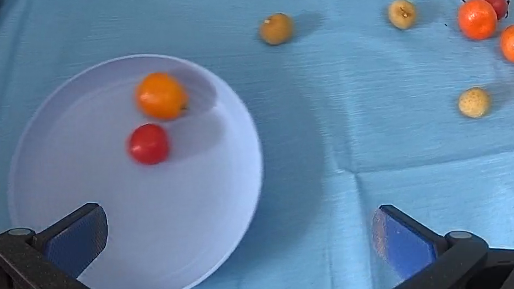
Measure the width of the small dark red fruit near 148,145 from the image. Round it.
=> 3cm
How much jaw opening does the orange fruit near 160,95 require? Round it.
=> 4cm
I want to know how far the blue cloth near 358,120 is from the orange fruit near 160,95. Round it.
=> 15cm
